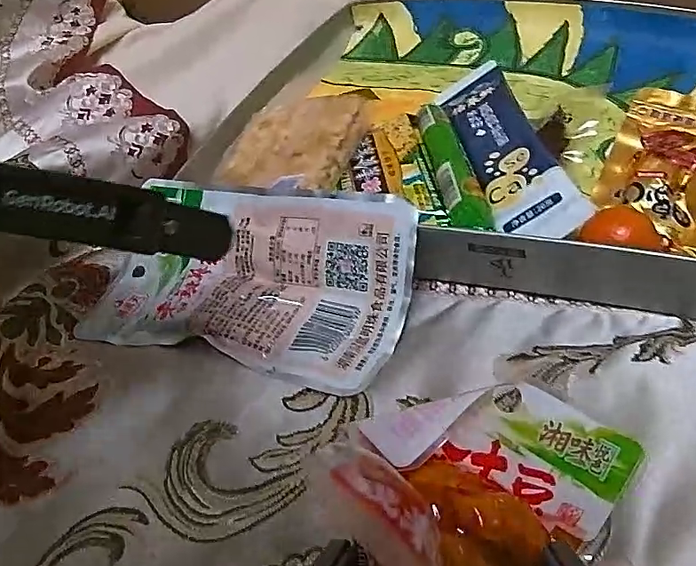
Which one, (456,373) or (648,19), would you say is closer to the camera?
(456,373)

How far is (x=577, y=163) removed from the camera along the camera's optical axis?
1.030ft

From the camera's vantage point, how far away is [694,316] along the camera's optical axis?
0.755 feet

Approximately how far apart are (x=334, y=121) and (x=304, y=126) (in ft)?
0.063

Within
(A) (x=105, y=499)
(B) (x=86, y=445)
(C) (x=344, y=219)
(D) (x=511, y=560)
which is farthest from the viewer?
(C) (x=344, y=219)

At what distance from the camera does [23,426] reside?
23.8cm

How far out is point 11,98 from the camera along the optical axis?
1.448 ft

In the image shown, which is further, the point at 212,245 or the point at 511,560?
the point at 212,245

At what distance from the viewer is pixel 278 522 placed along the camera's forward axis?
0.617 ft

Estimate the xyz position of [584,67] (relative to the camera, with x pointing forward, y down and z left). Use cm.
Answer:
(39.1, -14.2, -14.4)

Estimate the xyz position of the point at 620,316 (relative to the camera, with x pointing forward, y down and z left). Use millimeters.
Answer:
(239, 11, -104)

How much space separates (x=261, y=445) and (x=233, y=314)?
7.6cm

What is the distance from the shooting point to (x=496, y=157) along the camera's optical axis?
1.020 ft

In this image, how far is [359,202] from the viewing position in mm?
274

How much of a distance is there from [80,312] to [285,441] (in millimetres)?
148

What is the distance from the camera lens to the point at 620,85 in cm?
37.2

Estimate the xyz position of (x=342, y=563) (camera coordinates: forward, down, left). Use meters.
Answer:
(0.115, 0.051, 0.002)

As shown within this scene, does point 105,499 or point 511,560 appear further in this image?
point 105,499

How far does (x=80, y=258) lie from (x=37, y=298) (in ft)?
0.130

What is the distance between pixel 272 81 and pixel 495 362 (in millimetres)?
265

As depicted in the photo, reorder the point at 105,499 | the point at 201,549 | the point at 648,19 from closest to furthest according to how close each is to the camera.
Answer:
the point at 201,549 → the point at 105,499 → the point at 648,19

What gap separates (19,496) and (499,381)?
177 mm

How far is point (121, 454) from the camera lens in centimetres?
22.2
